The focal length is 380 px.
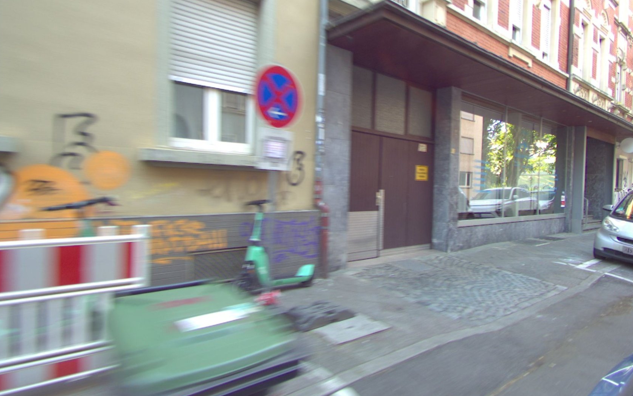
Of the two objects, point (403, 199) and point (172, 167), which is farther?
point (403, 199)

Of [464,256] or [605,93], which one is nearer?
[464,256]

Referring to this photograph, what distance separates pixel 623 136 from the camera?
15445 mm

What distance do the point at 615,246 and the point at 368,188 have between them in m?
5.27

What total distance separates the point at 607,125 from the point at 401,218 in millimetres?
9882

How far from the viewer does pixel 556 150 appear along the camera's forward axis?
1262 cm

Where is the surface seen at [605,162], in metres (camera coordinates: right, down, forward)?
(11.15, -1.33, 14.61)

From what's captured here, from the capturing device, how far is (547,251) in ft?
26.9

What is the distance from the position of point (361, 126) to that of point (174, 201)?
3608 mm

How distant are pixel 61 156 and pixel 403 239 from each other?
587cm

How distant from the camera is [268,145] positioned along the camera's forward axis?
5.11m

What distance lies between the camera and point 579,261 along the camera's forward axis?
7520 millimetres

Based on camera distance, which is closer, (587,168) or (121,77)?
(121,77)

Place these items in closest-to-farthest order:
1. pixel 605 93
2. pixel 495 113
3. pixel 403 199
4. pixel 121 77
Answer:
pixel 121 77
pixel 403 199
pixel 495 113
pixel 605 93

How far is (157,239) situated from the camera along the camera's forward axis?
4077mm

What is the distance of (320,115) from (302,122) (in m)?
0.31

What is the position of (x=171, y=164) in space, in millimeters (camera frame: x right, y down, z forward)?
(-1664, -371, 4275)

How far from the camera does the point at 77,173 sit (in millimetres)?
3724

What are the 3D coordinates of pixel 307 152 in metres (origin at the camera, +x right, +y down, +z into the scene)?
(-0.14, -0.65, 5.55)

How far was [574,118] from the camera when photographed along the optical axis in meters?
11.4

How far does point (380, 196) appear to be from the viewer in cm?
703

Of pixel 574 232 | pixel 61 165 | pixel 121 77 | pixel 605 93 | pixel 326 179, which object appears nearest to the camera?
pixel 61 165

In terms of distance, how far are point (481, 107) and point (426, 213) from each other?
3583 mm
